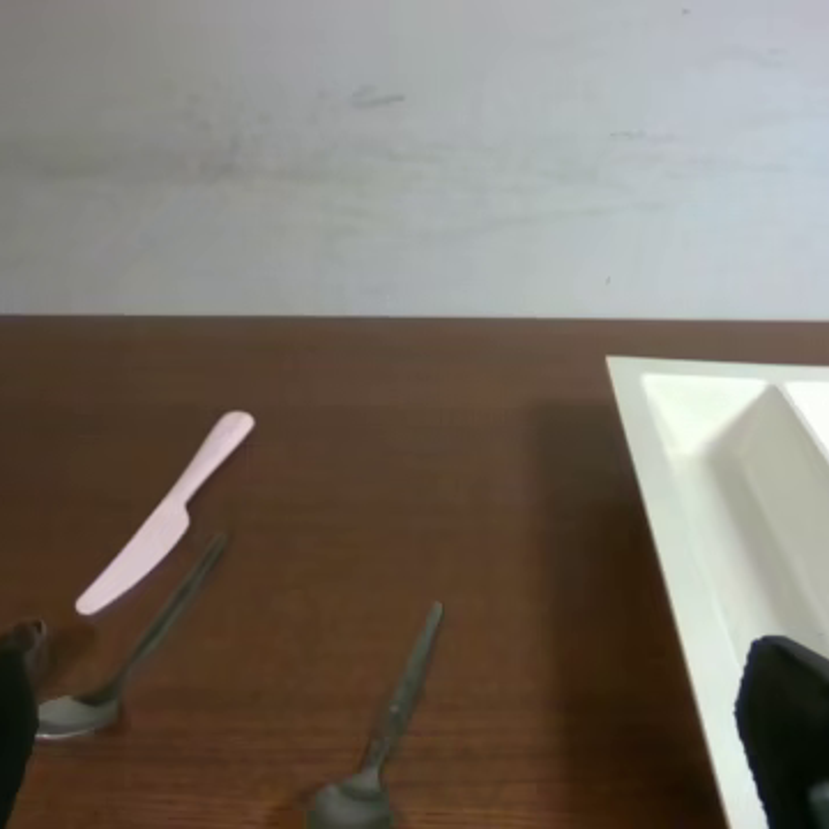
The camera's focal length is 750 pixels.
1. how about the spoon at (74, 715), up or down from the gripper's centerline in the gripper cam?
Down.
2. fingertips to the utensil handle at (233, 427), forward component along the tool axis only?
Approx. 13.3 in.
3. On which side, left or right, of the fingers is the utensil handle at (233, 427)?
Left.
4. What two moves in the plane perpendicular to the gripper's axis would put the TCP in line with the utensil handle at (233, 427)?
Left 3.8 in and down 5.3 in.
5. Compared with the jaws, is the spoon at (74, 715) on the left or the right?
Left.
